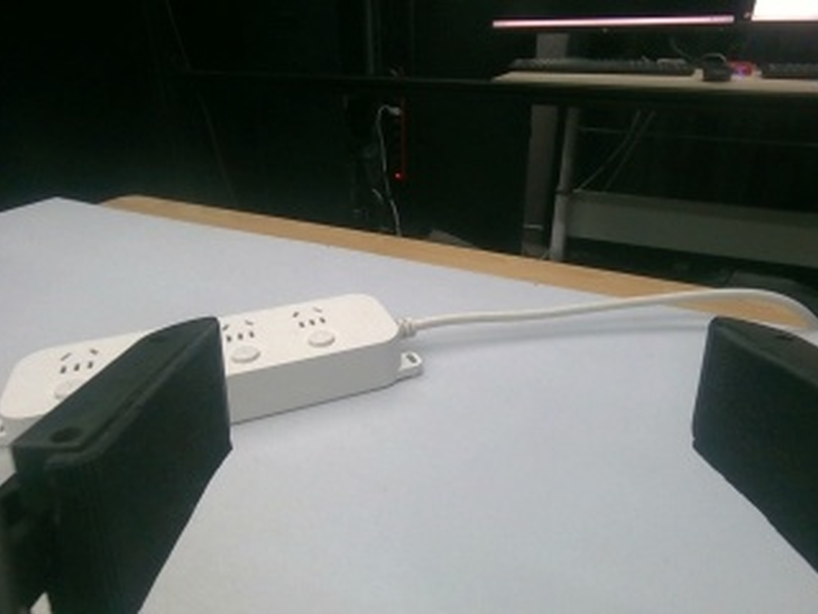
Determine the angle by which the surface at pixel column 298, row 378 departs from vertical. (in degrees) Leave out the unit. 3
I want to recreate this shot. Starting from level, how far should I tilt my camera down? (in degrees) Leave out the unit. 26
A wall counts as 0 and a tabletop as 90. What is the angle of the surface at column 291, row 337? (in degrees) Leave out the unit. 89
